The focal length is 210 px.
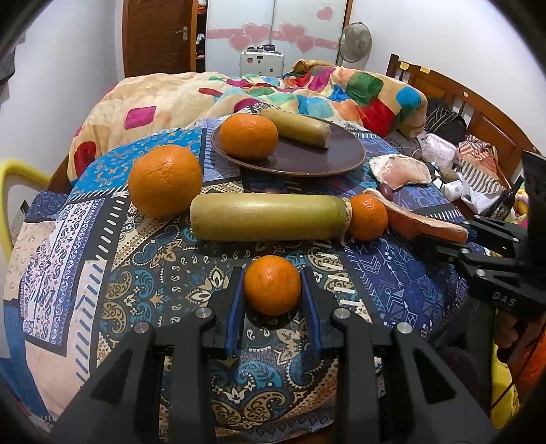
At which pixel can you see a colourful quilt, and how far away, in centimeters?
[358, 89], 63.1 centimeters

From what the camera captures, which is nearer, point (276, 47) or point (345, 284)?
point (345, 284)

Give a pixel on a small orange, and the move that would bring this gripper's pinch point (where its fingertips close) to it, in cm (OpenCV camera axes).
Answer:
(272, 285), offset (-0.1, -0.3, -3.2)

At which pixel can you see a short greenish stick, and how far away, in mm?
[300,127], 242 mm

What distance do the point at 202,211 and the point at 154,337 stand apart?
3.40 inches

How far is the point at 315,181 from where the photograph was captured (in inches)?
8.35

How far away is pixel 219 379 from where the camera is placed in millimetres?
81

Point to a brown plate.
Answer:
(307, 160)

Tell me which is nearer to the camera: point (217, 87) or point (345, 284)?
point (345, 284)

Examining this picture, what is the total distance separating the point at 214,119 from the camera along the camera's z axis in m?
0.415

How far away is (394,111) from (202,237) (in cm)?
69.5

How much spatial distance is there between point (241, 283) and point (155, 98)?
640mm

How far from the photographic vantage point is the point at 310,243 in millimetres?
155

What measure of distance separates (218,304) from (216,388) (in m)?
0.048

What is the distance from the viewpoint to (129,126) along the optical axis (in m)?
0.413

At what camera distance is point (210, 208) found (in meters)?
0.132

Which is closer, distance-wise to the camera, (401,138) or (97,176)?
(97,176)

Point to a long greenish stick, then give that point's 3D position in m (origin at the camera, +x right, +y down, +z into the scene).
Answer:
(270, 217), at (-0.002, -0.002, 0.135)

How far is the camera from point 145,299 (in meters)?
0.110

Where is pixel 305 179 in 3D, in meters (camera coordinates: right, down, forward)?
(0.033, -0.042, 0.214)

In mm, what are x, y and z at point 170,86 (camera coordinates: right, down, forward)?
(-378, -490, 586)

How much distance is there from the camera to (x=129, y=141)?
0.411 meters
